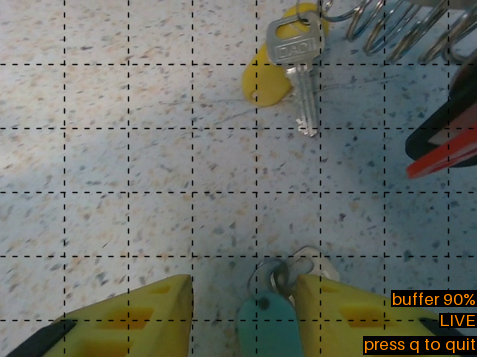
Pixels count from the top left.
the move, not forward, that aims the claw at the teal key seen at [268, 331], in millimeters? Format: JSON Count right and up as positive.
{"right_mm": 9, "up_mm": -23}
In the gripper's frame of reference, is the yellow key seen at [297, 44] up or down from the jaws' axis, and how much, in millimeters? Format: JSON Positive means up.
{"up_mm": 70}
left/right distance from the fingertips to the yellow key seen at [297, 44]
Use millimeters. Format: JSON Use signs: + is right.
{"right_mm": 21}
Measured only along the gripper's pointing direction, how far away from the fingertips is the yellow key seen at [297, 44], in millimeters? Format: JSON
{"estimate_mm": 58}
